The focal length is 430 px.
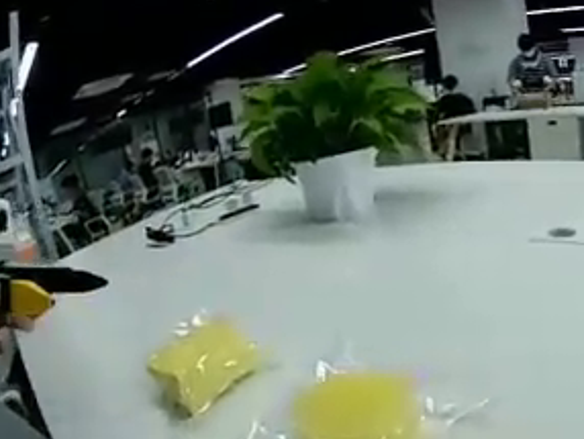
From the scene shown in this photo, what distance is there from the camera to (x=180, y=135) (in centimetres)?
629.3

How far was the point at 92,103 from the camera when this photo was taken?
577.2cm

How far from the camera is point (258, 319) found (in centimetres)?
50.0

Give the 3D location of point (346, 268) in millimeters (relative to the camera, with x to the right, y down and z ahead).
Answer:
(74, 67, 585)

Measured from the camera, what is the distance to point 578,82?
4.132 meters

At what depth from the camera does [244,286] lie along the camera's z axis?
24.60 inches

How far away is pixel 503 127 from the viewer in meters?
3.254

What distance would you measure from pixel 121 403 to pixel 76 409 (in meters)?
0.073

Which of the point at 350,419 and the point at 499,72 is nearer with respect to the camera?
the point at 350,419

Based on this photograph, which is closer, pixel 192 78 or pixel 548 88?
pixel 548 88

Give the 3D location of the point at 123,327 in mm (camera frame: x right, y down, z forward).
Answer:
(-267, 149, 612)

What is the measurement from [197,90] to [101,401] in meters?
6.322

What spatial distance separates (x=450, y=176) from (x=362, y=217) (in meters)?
0.334

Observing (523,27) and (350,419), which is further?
(523,27)

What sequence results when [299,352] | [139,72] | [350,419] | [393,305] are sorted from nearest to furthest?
[350,419] < [299,352] < [393,305] < [139,72]

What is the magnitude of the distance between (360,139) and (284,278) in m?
0.320

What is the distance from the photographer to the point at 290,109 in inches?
30.91

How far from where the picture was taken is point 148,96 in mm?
6101

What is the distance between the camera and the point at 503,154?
3426 mm

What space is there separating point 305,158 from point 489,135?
3.240 metres

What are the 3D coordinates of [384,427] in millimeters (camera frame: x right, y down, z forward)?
(46, 114, 213)

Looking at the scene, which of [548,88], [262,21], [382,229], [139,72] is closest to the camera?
[382,229]

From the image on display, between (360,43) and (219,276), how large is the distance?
5710 millimetres
